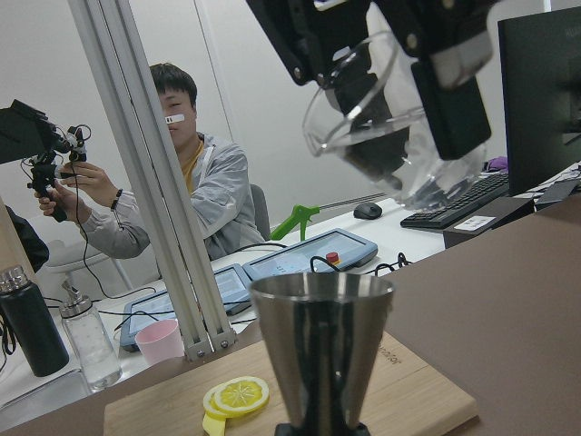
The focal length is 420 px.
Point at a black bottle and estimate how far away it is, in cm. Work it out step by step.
Pixel: (24, 313)
Opposite edges: (5, 270), (51, 372)
Apparent size = √((51 - 5)² + (372 - 270)²) = 112 px
Physical size ≈ 22.7 cm
Depth = focal length · physical size / apparent size = 420 · 22.7 / 112 = 85.1 cm
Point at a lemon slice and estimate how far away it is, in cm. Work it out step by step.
Pixel: (241, 395)
Opposite edges: (215, 403), (267, 387)
Apparent size = √((267 - 215)² + (403 - 387)²) = 54 px
Physical size ≈ 5.6 cm
Depth = focal length · physical size / apparent size = 420 · 5.6 / 54 = 43.6 cm
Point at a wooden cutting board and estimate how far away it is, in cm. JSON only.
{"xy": [410, 400], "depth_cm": 39.0}
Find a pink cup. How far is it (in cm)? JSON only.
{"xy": [150, 341], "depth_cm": 75.8}
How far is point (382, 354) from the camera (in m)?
0.463
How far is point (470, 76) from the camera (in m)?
0.213
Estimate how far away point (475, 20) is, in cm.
19.6
